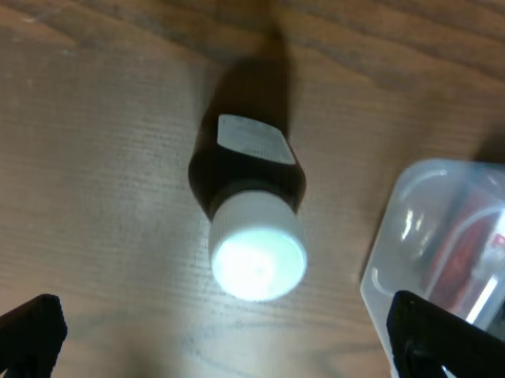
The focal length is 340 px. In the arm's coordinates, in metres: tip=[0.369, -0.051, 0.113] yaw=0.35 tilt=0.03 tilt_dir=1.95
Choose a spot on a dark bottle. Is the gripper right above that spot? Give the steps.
Dark bottle: pixel (246, 173)
Where the gripper would land: (214, 283)
Offset right in the image ≈ 0.011 m
Offset up in the image ≈ 0.022 m
Image right, in the arm's axes = (cos(yaw), sin(yaw)) = (cos(0.35), sin(0.35)) = (0.939, 0.343)
Image up, in the arm's axes = (-sin(yaw), cos(yaw)) = (-0.343, 0.939)
Move = offset right × image right + offset up × image up = 0.011 × (0.939, 0.343) + 0.022 × (-0.343, 0.939) = (0.003, 0.024) m
New position = tip + move = (0.369, -0.051) + (0.003, 0.024) = (0.372, -0.027) m
Distance to move = √(0.003² + 0.024²) = 0.024 m
Lined up (within 0.02 m)? 0.024 ≥ 0.02, so no
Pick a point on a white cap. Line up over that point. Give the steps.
White cap: pixel (258, 250)
Where the gripper would land: (214, 283)
Offset right in the image ≈ 0.013 m
Offset up in the image ≈ 0.012 m
Image right, in the arm's axes = (cos(yaw), sin(yaw)) = (cos(0.35), sin(0.35)) = (0.939, 0.343)
Image up, in the arm's axes = (-sin(yaw), cos(yaw)) = (-0.343, 0.939)
Move = offset right × image right + offset up × image up = 0.013 × (0.939, 0.343) + 0.012 × (-0.343, 0.939) = (0.008, 0.016) m
New position = tip + move = (0.369, -0.051) + (0.008, 0.016) = (0.377, -0.035) m
Distance to move = √(0.008² + 0.016²) = 0.018 m
Lined up before moving (within 0.02 m)? 0.018 < 0.02, so yes
